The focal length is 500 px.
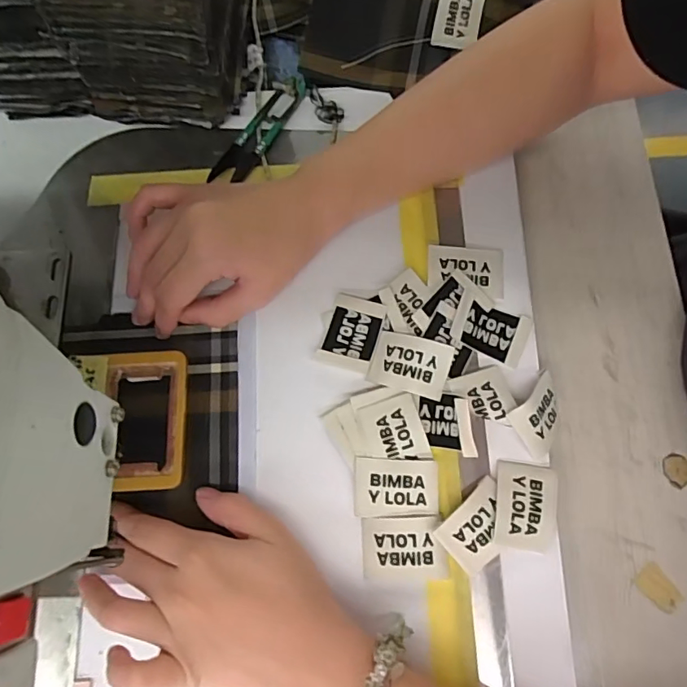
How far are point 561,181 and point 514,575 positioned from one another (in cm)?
26.8

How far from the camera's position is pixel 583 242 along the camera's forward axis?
35.1 cm

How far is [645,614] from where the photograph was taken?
28.9 cm

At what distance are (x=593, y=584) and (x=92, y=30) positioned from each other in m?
0.440

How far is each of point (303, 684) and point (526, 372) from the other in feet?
0.684

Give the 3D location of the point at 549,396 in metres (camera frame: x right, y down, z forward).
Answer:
(0.125, 0.032, 0.304)

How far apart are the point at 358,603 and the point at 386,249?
218 millimetres

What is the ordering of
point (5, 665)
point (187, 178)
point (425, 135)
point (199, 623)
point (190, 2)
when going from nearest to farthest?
point (5, 665) < point (199, 623) < point (190, 2) < point (425, 135) < point (187, 178)

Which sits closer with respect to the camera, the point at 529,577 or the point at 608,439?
the point at 529,577

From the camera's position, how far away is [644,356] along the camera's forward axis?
329mm

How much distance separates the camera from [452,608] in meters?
0.278

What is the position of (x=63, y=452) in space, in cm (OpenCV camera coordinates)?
(-10.7, 4.2, 19.2)

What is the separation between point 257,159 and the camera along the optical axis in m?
0.358

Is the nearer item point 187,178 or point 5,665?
point 5,665

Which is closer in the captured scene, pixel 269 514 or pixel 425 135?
pixel 269 514

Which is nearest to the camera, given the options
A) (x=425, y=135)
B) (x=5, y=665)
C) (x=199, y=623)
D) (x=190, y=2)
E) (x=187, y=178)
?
(x=5, y=665)

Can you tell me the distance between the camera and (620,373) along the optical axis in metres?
0.328

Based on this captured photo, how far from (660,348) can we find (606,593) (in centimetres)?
15.7

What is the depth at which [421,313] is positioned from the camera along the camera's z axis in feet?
1.024

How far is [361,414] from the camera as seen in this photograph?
30.1cm

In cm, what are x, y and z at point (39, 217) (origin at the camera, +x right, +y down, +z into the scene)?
(-21.5, -8.9, 35.4)

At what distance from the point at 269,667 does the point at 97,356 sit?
19.7 centimetres

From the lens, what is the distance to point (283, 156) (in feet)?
1.187
